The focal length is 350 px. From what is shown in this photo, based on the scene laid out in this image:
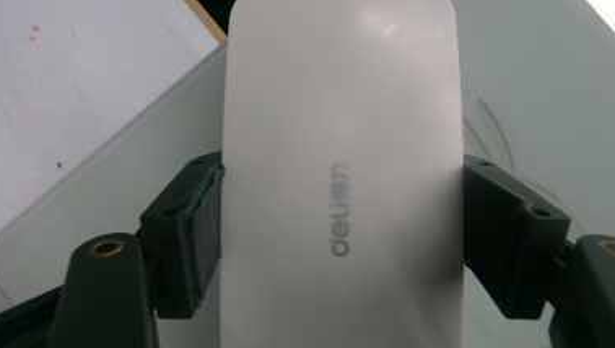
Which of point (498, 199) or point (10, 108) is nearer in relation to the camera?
point (498, 199)

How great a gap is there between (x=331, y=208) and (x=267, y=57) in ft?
0.14

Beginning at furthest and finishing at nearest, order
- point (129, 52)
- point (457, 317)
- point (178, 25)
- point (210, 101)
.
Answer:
point (178, 25) > point (129, 52) > point (210, 101) > point (457, 317)

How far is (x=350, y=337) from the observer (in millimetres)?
86

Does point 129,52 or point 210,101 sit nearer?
point 210,101

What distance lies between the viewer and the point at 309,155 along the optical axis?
8.8cm

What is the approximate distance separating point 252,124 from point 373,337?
6.0 centimetres

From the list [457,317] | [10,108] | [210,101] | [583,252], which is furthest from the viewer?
[10,108]

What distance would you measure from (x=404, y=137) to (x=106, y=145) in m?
0.10

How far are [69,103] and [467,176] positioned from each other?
0.21 m

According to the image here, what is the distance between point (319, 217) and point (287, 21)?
51 millimetres

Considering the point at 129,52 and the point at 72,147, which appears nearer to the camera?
the point at 72,147

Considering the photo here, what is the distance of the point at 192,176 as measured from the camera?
84 millimetres

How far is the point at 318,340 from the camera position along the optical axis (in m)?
0.09

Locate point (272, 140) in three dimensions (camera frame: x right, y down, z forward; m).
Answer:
(-0.009, -0.008, 0.089)

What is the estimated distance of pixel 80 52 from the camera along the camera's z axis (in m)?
0.23

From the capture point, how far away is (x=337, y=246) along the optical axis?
8.7 cm

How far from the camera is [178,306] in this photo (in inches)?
2.85

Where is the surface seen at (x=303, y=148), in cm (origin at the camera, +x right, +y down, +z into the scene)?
(-0.1, -0.6, 8.9)

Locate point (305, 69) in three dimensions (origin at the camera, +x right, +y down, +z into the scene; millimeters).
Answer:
(-1, -27, 90)

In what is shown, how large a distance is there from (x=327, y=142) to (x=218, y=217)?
0.03 metres

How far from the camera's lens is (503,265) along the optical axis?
0.249 feet

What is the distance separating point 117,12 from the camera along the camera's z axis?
0.30 metres
